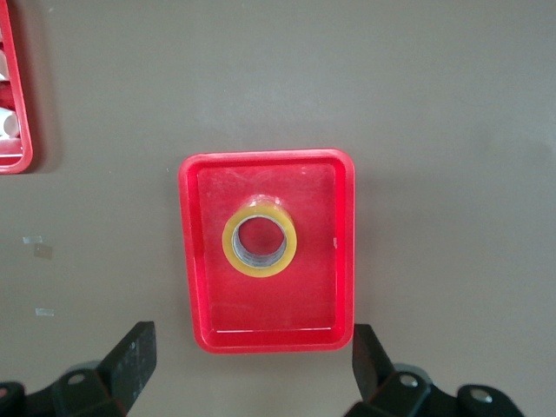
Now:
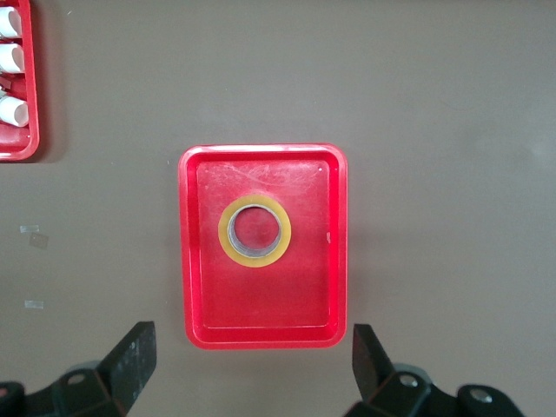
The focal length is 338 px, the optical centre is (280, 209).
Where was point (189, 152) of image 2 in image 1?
[189, 160]
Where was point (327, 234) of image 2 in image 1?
[334, 239]
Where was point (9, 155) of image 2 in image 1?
[5, 168]
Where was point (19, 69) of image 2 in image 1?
[3, 77]
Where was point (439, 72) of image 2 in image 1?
[455, 66]
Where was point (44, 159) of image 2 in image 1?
[40, 169]
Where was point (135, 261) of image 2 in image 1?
[140, 270]
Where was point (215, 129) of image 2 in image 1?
[214, 133]
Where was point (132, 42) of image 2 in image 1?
[121, 41]
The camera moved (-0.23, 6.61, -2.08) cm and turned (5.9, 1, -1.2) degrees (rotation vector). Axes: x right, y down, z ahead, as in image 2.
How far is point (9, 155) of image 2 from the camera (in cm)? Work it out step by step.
In image 1: (5, 168)
Lens distortion: small
Corrected for the turn = (5, 168) rotated by (-5.9, -1, 1.2) degrees = (-2, 197)
Disparity in y = 197 − 155 = 42 px
Pixels from centre = 197 − 209 = -12 px
Depth = (focal length × move down − pixels from centre × move ahead) / disparity = (338 × 6.61 − (-12) × (-2.08)) / 42 = (2234.18 − 24.96) / 42 = 2209.22 / 42 = 52.6 cm
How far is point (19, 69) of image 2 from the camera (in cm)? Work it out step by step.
In image 1: (3, 77)
Lens distortion: small
Corrected for the turn = (3, 77) rotated by (-5.9, -1, 1.2) degrees = (5, 109)
Disparity in y = 109 − 69 = 40 px
Pixels from centre = 109 − 209 = -100 px
Depth = (focal length × move down − pixels from centre × move ahead) / disparity = (338 × 6.61 − (-100) × (-2.08)) / 40 = (2234.18 − 208) / 40 = 2026.18 / 40 = 50.7 cm
